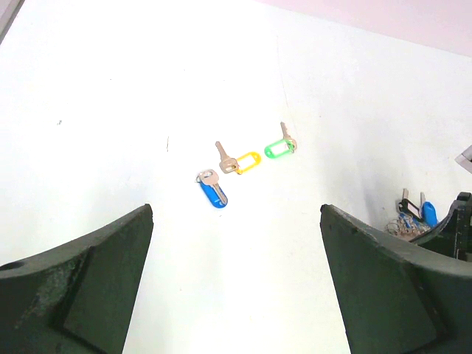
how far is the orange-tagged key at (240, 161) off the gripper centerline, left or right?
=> Right: 0.5 centimeters
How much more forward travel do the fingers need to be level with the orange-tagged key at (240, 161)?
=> 19.9 centimeters
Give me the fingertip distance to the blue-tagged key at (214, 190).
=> 23.0 centimeters
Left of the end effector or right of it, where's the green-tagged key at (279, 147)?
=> Right
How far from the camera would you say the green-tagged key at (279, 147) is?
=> 43.9 centimeters
